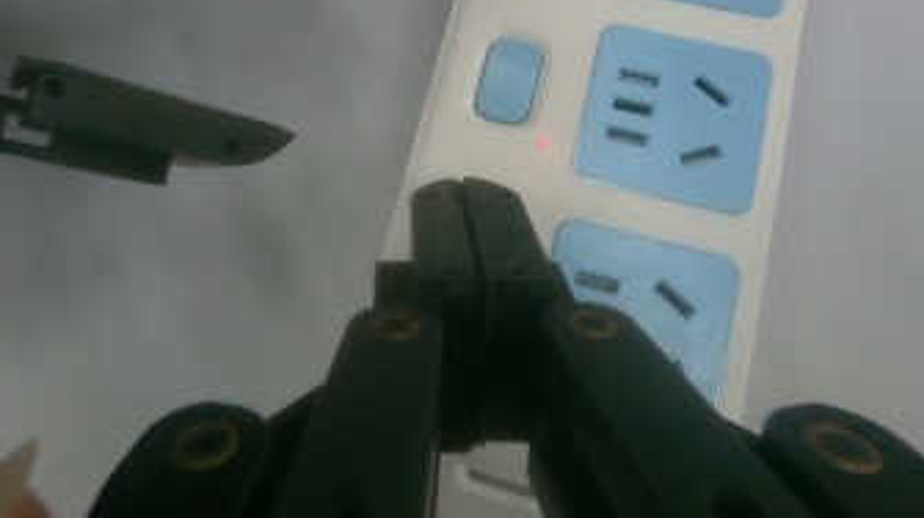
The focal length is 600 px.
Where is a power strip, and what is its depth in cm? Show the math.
Position in the image: (613, 92)
Opposite edges: (433, 83), (784, 139)
Span in pixels = √((784 − 433)² + (139 − 83)²) = 355 px
Physical span ≈ 6.9 cm
Depth = focal length × physical span / span in pixels = 600 × 6.9 / 355 = 11.7 cm
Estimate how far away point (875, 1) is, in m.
0.15
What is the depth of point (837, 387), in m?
0.13
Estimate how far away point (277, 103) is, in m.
0.16
